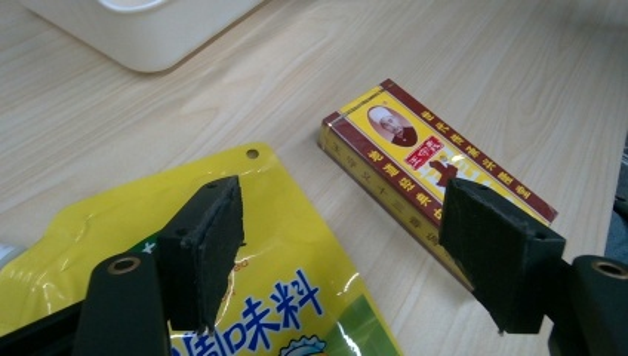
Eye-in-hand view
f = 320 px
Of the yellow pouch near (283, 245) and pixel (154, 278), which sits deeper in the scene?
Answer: The yellow pouch near (283, 245) is deeper.
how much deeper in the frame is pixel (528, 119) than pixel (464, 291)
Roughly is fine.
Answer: Close to 0.07 m.
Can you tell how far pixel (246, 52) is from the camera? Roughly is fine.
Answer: It's roughly 0.23 m from the lens.
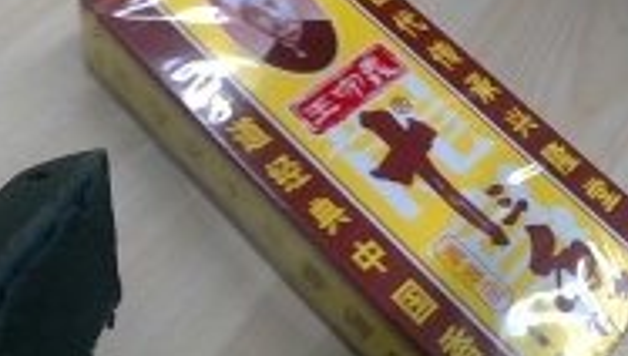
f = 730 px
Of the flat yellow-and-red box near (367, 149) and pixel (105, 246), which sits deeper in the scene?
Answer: The flat yellow-and-red box near (367, 149) is deeper.
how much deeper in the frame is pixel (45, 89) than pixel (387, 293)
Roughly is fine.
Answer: Close to 0.03 m.
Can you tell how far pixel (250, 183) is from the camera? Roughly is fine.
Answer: It's roughly 0.14 m from the lens.
